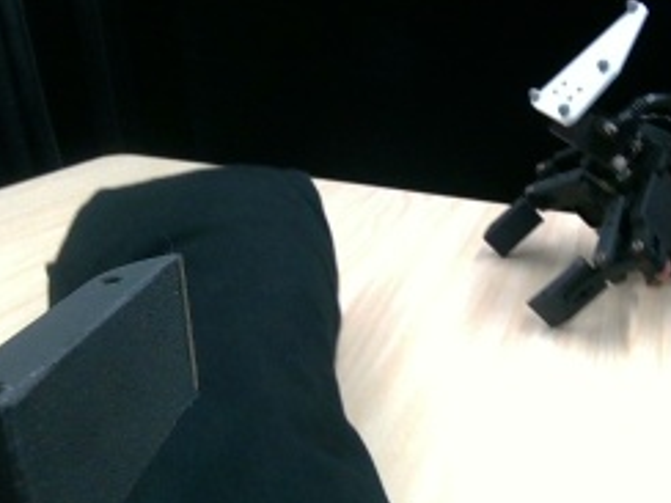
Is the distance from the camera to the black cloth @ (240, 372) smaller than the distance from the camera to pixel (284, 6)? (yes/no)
Yes

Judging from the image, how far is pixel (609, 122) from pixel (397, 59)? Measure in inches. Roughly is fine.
43

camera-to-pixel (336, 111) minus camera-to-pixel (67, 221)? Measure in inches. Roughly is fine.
38

